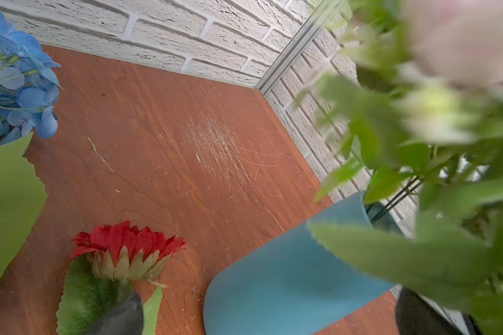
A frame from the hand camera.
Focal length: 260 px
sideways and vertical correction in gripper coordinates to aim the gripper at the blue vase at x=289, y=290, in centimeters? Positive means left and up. [-1.8, -11.0]
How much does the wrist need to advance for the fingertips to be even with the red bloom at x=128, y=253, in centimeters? 10.3
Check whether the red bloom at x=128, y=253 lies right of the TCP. no
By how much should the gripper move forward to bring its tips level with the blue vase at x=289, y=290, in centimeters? 9.0
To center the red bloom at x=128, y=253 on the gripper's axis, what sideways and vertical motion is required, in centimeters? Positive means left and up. [12.0, -8.1]
